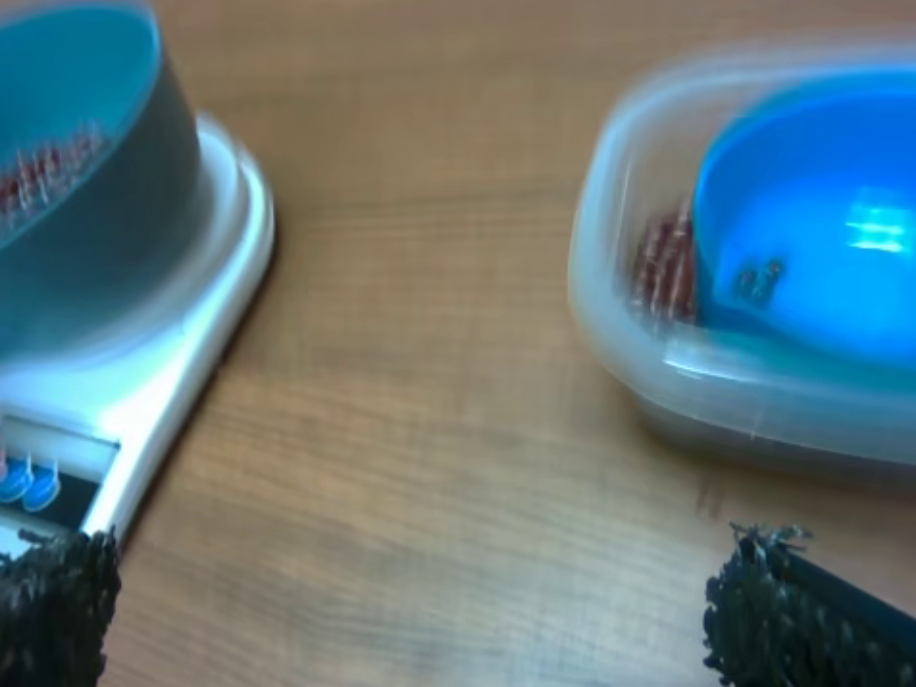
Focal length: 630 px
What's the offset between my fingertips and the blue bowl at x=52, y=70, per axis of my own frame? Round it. left: 17 cm, up: 7 cm, forward: 23 cm
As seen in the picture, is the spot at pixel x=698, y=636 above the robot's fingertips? no
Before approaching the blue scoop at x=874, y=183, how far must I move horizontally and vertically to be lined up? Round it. right: 13 cm, up: 4 cm
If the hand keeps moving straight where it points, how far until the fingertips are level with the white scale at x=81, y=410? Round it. 13 cm
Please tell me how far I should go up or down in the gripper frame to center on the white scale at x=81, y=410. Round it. down: 5 cm
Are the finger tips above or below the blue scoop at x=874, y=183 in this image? below
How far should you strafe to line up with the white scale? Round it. left: 13 cm
